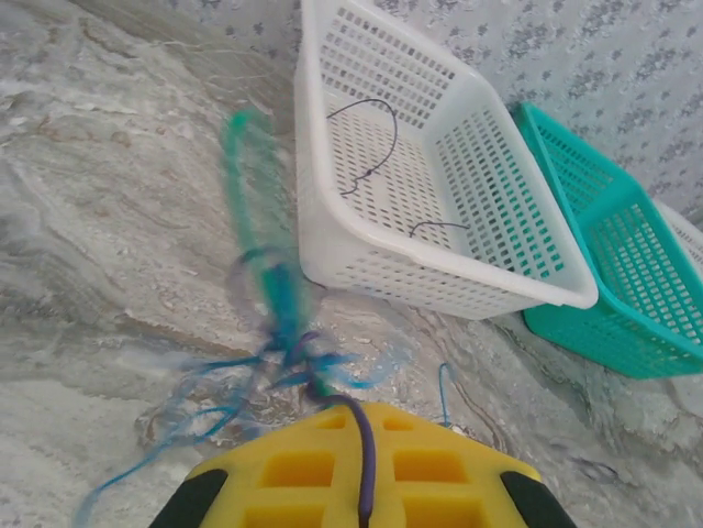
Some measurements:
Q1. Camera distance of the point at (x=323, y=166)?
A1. 9.8 inches

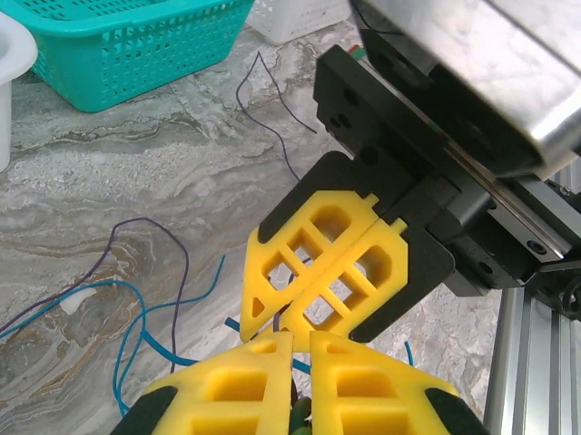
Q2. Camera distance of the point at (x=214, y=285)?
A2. 10.5 inches

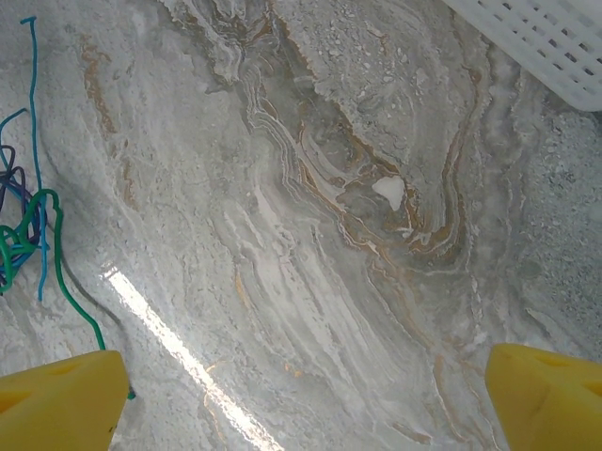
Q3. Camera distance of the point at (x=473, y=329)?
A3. 8.7 inches

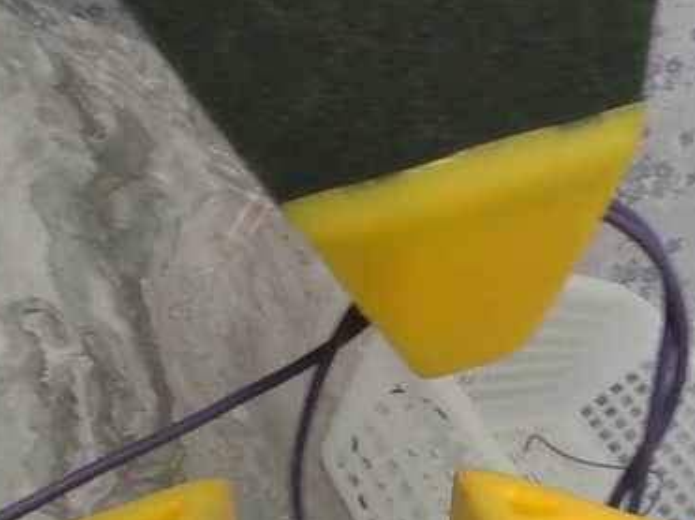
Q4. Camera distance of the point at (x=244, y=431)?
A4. 13.5 inches

